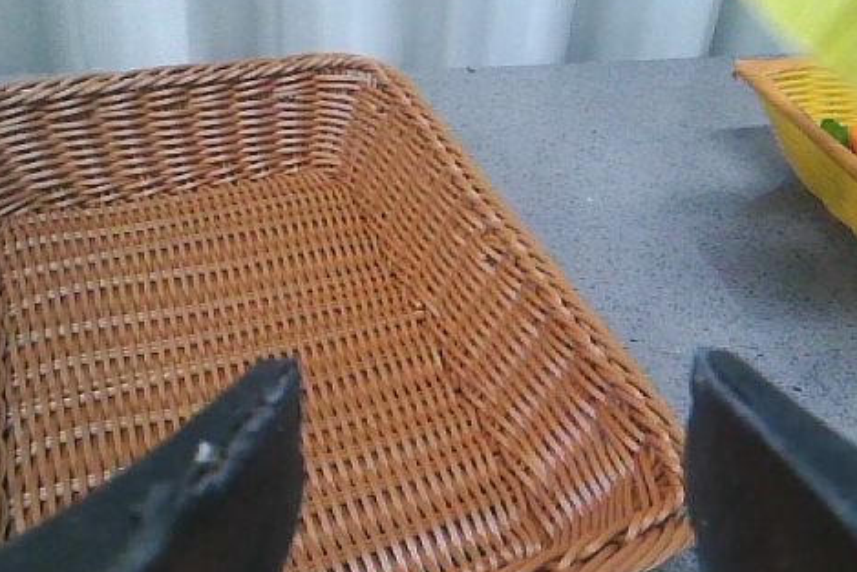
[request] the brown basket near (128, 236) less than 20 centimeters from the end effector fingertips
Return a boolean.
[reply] False
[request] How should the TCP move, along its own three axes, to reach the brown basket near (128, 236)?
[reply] Left: 16.8 centimeters; down: 9.2 centimeters; forward: 30.1 centimeters
